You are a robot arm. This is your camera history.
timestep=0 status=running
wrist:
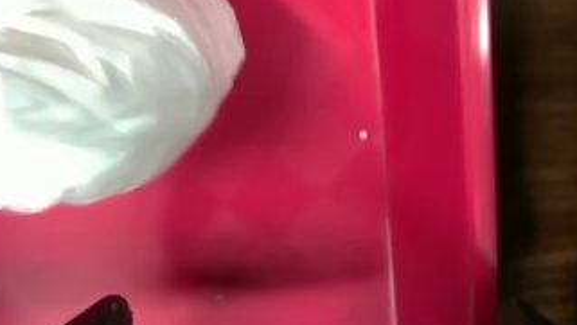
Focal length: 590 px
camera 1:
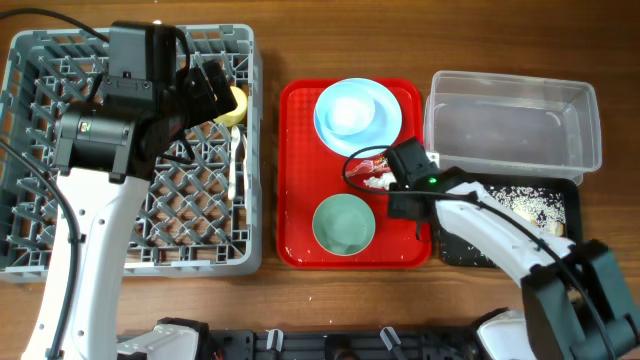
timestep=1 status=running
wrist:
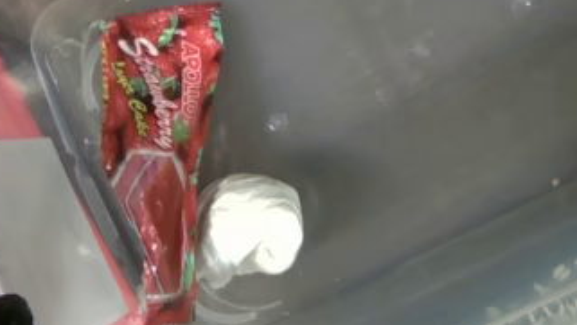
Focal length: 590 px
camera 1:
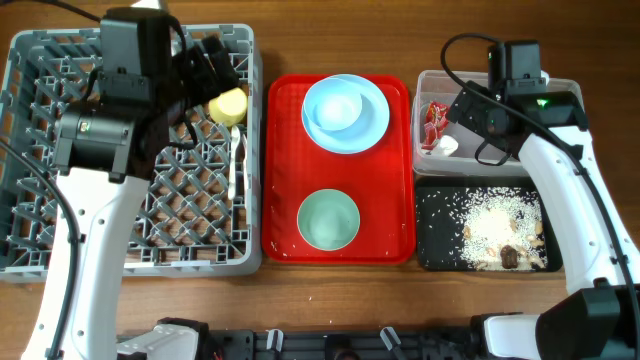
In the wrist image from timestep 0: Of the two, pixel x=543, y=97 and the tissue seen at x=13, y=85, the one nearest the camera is the tissue seen at x=13, y=85.
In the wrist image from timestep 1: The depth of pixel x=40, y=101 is 27 centimetres.
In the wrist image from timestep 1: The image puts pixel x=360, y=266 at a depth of 27 centimetres.
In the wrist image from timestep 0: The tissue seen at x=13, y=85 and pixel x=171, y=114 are 2 centimetres apart.
